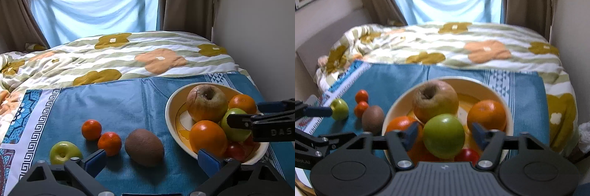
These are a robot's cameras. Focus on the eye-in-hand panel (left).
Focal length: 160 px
Operator: the kiwi at column 144, row 147 how wide
A rough figure will do.
Robot: About 6 cm.
Operator: Give me the range from the camera to the flowered duvet at column 134, row 59. A rough figure will do.
Robot: About 85 cm.
Operator: Estimate how far from the lens the kiwi at column 144, row 147 is. A rough figure will do.
Robot: About 22 cm.
